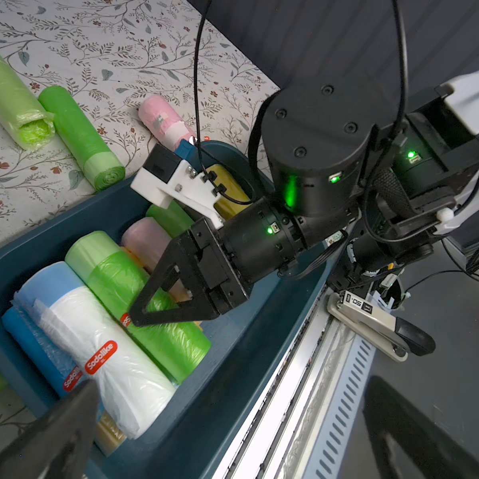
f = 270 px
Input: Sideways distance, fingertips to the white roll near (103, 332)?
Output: Left: 101 millimeters.
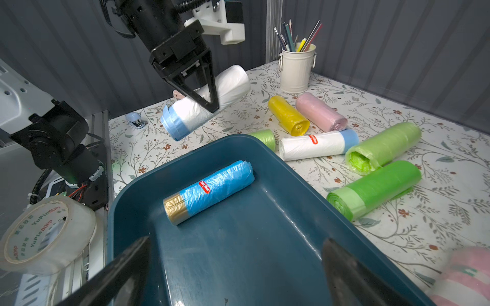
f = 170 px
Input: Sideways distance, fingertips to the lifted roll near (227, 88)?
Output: Left: 17 millimeters.
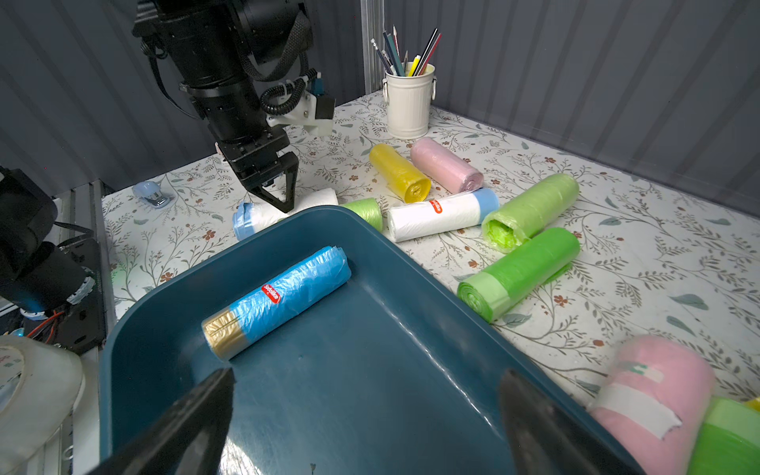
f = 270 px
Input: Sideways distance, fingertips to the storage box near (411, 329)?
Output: Right: 42 millimeters.
